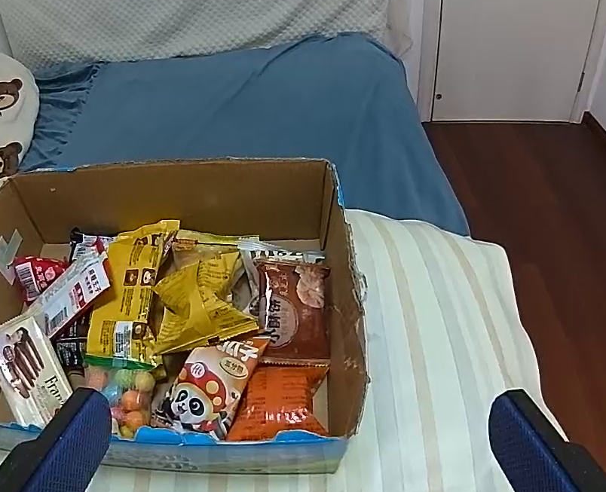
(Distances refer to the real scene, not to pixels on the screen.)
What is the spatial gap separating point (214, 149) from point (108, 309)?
2.846 feet

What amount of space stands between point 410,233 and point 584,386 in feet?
3.263

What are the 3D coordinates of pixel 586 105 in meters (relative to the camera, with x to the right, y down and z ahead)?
(1.373, -0.688, 1.910)

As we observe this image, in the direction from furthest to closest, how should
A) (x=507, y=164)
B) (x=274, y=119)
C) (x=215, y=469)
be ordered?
(x=507, y=164), (x=274, y=119), (x=215, y=469)

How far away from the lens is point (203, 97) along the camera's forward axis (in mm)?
1374

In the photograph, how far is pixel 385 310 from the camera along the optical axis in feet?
1.480

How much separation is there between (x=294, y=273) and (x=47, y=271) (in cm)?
24.8

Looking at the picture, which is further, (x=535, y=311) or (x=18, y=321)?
(x=535, y=311)

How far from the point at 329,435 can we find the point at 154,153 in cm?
103.3

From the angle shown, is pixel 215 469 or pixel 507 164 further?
pixel 507 164

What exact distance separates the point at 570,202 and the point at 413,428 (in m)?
1.637

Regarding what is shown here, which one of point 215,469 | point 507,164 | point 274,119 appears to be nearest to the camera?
point 215,469

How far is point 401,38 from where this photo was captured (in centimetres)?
169.7

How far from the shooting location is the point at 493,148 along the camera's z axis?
1.874 meters

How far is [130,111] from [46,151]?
290 mm

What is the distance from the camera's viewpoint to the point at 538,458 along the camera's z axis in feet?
0.281

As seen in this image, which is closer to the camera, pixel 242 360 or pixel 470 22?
pixel 242 360

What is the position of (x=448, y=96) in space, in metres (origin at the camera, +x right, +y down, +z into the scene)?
(0.643, -0.661, 1.943)

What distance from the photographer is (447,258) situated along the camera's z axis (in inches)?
20.36

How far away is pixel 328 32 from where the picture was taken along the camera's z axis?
160.7 cm

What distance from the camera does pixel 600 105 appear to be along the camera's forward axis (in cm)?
181.8

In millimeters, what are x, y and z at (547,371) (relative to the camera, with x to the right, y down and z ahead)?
(703, 357, 1184)

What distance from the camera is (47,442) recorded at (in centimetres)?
8.7
